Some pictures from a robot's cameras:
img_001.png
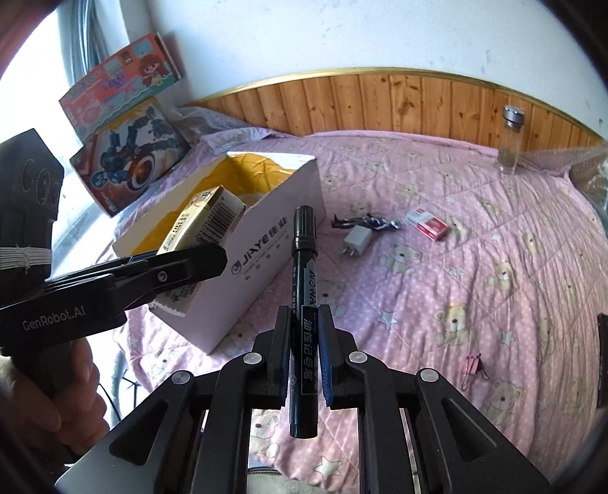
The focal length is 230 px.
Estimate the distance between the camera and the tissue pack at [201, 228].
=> About 115 mm
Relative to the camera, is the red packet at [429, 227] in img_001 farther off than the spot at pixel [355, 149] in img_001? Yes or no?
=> No
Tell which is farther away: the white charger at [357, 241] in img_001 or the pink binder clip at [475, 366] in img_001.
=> The white charger
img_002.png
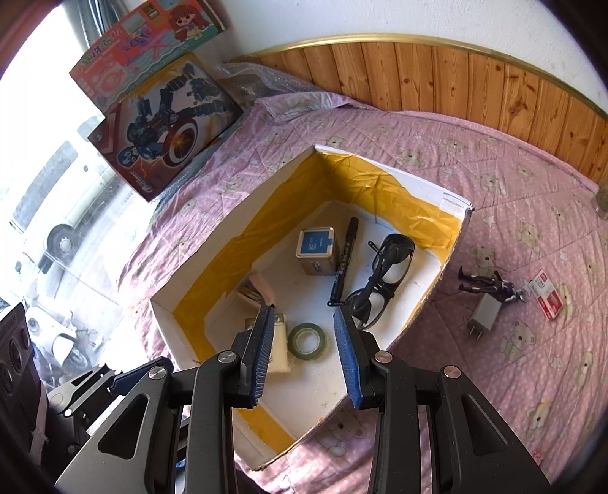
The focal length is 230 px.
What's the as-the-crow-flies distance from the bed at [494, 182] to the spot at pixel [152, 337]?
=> About 701 mm
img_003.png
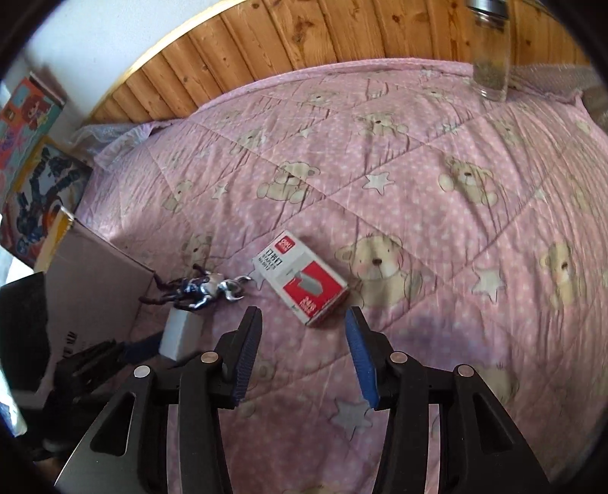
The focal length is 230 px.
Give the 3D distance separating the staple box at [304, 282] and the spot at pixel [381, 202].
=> About 91 mm
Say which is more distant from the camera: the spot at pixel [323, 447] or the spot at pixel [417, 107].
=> The spot at pixel [417, 107]
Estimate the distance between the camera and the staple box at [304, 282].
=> About 154 mm
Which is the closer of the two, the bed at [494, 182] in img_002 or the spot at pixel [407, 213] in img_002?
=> The spot at pixel [407, 213] in img_002
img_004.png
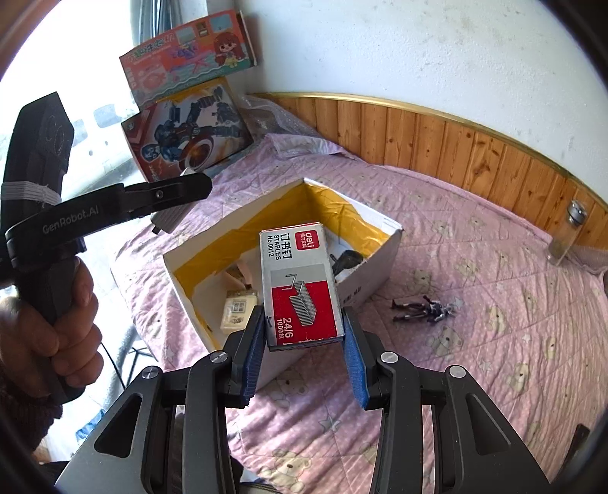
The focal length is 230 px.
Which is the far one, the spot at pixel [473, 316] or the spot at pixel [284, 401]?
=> The spot at pixel [473, 316]
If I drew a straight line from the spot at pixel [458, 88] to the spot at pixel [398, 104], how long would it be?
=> About 195 mm
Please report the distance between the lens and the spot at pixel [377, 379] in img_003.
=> About 69 mm
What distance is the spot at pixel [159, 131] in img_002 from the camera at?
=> About 554 mm
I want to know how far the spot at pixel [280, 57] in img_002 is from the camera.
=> About 551 mm
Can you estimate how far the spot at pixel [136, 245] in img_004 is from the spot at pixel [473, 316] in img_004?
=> About 799 mm
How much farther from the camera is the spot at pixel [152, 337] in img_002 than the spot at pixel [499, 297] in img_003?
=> 231 mm
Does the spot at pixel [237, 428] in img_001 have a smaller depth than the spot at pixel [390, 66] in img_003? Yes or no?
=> Yes
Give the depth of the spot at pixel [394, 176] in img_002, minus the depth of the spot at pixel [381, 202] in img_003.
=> 62 mm
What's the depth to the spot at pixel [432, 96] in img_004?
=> About 465 mm
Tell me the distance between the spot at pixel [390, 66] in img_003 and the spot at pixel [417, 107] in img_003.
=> About 159 mm
